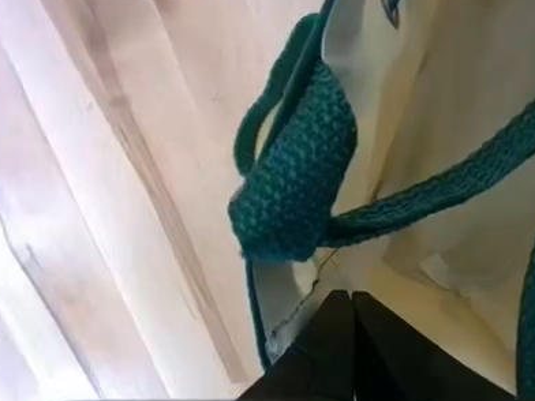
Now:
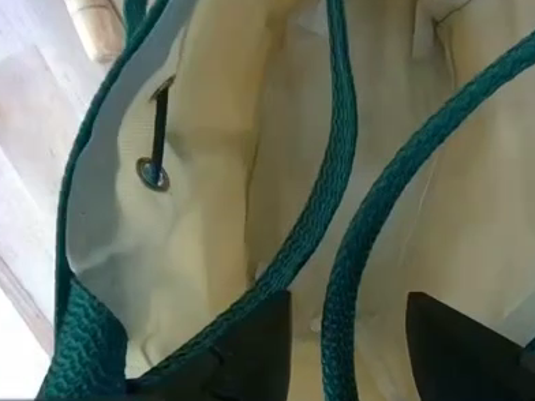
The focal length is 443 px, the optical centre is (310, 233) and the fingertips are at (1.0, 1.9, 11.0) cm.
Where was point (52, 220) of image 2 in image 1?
[207, 125]
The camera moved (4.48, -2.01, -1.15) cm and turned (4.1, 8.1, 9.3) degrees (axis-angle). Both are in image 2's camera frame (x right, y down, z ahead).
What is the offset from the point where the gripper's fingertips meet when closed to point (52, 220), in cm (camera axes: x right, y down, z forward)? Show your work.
Match in image 1: (207, 125)
Lens distortion: small
Corrected for the turn = (207, 125) rotated by (-4.1, -8.1, -9.3) degrees = (126, 177)
Parallax in x = 126 − 52 = 74 px
Pixels from centre = 126 − 310 = -184 px
Depth = (focal length × move right − pixels from centre × move ahead) ÷ parallax = (443 × 4.48 − (-184) × (-1.15)) ÷ 74 = (1984.64 − 211.6) ÷ 74 = 1773.04 ÷ 74 = 24.0 cm
Right of the camera ≈ -14.2 cm
Down from the camera ≈ -0.7 cm
Offset = (right, down, depth) − fingertips = (-14.2, -0.7, 24.0) − (1.0, 1.9, 11.0) = (-15.2, -2.6, 13.0) cm
Between the fingers? no
